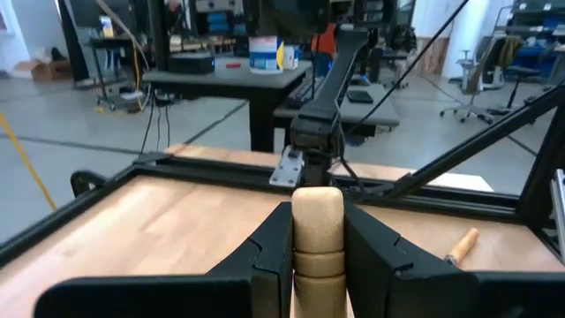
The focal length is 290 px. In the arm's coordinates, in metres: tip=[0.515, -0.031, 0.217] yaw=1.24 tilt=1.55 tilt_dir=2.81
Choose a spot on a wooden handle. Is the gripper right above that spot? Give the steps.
Wooden handle: at (465, 244)
Spot straight below the gripper: below the picture
Offset right in the picture ≈ 0.260 m
Offset up in the picture ≈ 0.240 m
Picture right, in the arm's axes = (cos(yaw), sin(yaw)) = (cos(1.24), sin(1.24)) = (0.325, 0.946)
Picture up, in the arm's axes = (-sin(yaw), cos(yaw)) = (-0.946, 0.325)
Move = offset right × picture right + offset up × picture up = 0.260 × (0.325, 0.946) + 0.240 × (-0.946, 0.325) = (-0.143, 0.324) m
Goal = tip + move = (0.515, -0.031) + (-0.143, 0.324) = (0.372, 0.293) m
Length of the move = √((-0.143)² + 0.324²) = 0.354 m
Lined up (within 0.02 m)? 0.354 ≥ 0.02, so no
